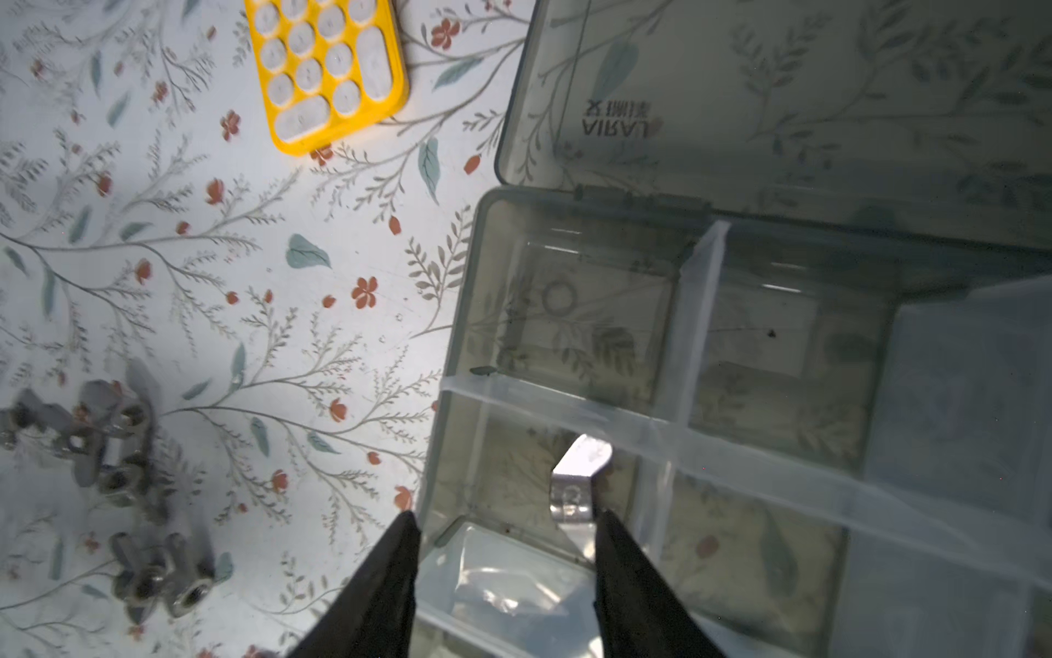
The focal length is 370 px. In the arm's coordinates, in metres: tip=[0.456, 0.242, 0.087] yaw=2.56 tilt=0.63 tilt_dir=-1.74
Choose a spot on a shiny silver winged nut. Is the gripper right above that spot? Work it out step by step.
Shiny silver winged nut: at (577, 485)
Going straight down, the gripper lands at: (549, 459)
Error right in the picture: about 0.014 m
Error up in the picture: about -0.004 m
Picture right, in the arm's axes = (cos(yaw), sin(yaw)) = (cos(2.56), sin(2.56)) = (-0.836, 0.549)
Picture up, in the arm's axes = (-sin(yaw), cos(yaw)) = (-0.549, -0.836)
Move = error right * picture right + error up * picture up = 0.014 * (-0.836, 0.549) + (-0.004) * (-0.549, -0.836) = (-0.010, 0.011) m
Target = tip + move = (0.456, 0.242) + (-0.010, 0.011) = (0.446, 0.253) m
Distance to move = sqrt((-0.010)^2 + 0.011^2) = 0.015 m
Lined up (within 0.02 m)? 0.015 < 0.02, so yes
